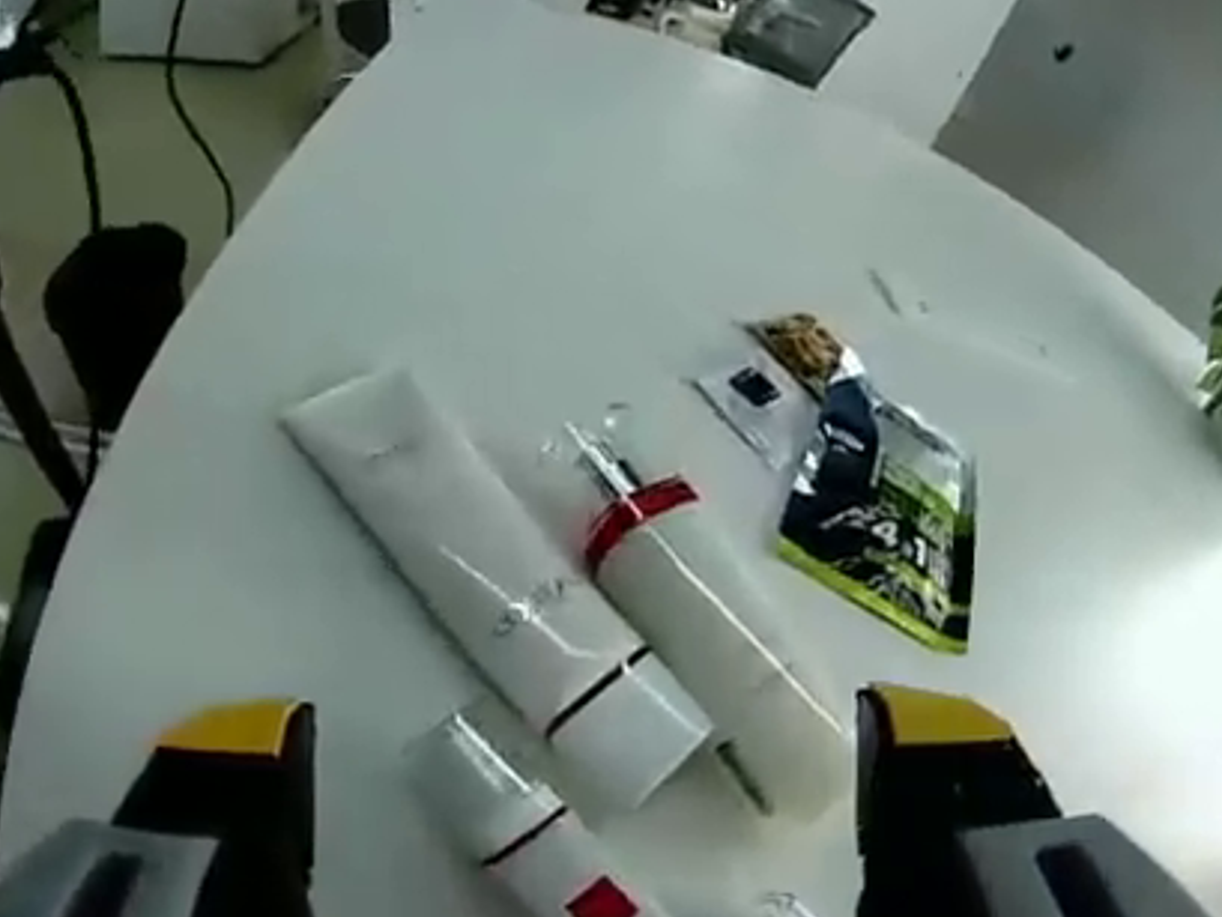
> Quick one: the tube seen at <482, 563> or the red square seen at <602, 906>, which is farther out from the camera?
the tube
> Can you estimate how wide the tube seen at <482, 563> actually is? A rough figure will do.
5 cm
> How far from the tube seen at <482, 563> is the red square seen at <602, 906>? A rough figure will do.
11 cm
